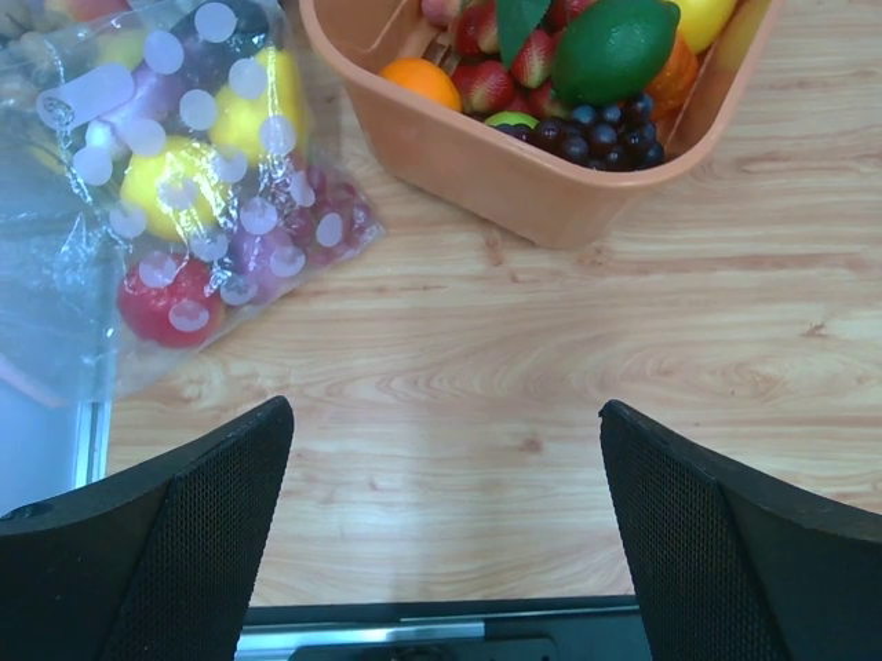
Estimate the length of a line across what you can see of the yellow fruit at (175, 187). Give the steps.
Physical span ≈ 5.8 cm
Opposite edges: (158, 154), (199, 232)
Span in pixels = √((199 − 158)² + (232 − 154)²) = 88 px
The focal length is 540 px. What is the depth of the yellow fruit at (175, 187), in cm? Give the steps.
Distance = focal length × physical span / span in pixels = 540 × 5.8 / 88 = 35.6 cm
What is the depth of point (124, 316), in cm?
38.7
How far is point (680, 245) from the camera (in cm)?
47.0
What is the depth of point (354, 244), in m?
0.438
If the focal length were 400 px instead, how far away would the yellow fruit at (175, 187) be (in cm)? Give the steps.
Distance = focal length × physical span / span in pixels = 400 × 5.8 / 88 = 26.4 cm
